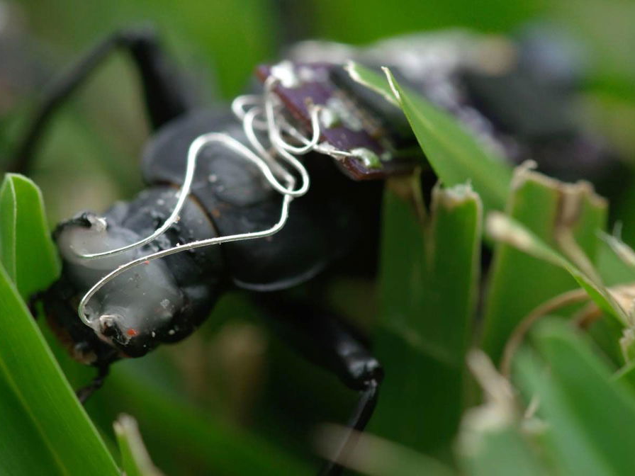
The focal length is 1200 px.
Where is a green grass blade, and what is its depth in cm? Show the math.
Location: (424, 311)
Edge pixels: (417, 449), (437, 188)
Apparent span = sqrt((437 - 417)^2 + (449 - 188)^2) = 262 px
Actual span: about 1.4 cm
Depth = focal length * actual span / apparent span = 1200 * 1.4 / 262 = 6.4 cm
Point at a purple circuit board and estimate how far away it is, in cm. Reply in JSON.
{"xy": [339, 120], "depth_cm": 6.5}
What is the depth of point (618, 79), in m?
0.10
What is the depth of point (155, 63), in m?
0.08
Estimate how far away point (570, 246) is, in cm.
6.4
